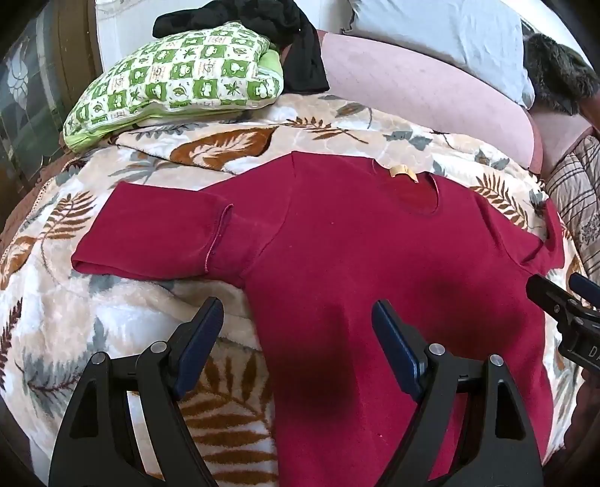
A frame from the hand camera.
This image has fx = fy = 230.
Q1. Checking: how far is the point at (199, 243) from my camera right now, in millimetres?
A1. Approximately 173 mm

Q2. Which one's further back, the point at (401, 363) or the point at (363, 128)?
A2. The point at (363, 128)

Q3. Could you estimate how far the point at (396, 227) is from the camera, in millimetres?
A3. Approximately 228 mm

Q4. Measured from the camera, is the point at (139, 197) farther than the point at (259, 397)? True or false?
A4. True

Q5. Work out how far the point at (303, 297) is from the camera's viewpoint. Use millimetres.
A5. Approximately 171 mm

